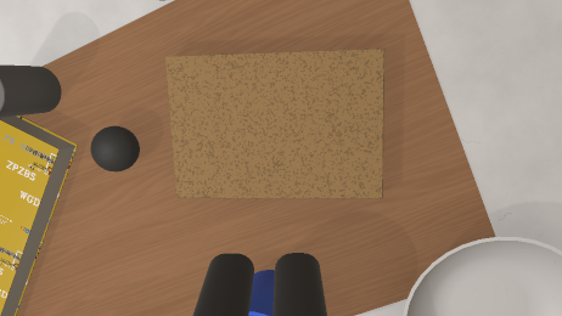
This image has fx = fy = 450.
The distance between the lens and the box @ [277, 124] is 371 millimeters.
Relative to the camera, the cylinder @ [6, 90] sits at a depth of 350 millimeters.
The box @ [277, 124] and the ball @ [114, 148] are 136 millimeters apart.
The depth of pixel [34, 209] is 408 millimeters.
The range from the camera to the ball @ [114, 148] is 377 millimeters.
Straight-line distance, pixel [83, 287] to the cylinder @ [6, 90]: 205 millimeters.
